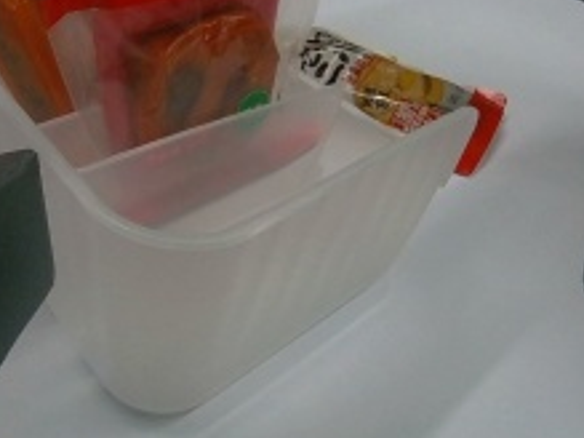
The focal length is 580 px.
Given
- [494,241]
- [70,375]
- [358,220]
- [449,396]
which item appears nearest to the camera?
[358,220]

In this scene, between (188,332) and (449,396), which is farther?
(449,396)

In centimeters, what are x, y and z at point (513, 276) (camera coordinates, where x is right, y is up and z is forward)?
(10.0, -2.6, 26.6)

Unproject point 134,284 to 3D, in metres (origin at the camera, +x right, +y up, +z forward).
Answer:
(-0.034, -0.014, 0.125)

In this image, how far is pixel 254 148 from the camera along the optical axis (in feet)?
0.725

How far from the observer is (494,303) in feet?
0.825

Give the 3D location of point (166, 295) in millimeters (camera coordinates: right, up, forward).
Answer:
(-27, -16, 127)

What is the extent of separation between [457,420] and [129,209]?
13.5 cm

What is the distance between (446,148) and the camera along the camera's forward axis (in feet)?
0.602

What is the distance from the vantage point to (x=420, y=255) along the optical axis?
26.4cm

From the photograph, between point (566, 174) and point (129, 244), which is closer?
point (129, 244)

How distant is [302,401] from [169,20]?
13.0cm

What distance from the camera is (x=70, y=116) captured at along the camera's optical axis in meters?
0.171

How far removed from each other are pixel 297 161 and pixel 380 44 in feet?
0.712

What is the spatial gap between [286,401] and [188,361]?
5.5 cm

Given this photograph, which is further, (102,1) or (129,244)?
(102,1)

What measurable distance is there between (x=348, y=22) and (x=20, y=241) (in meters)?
0.405

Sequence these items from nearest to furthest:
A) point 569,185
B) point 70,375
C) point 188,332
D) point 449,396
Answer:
point 188,332 < point 70,375 < point 449,396 < point 569,185

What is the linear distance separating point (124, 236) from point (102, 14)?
7.3 cm

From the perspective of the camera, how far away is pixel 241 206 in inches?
9.46

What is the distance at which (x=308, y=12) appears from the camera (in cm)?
20.9

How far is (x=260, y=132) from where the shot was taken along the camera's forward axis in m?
0.217

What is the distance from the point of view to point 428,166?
0.596 feet
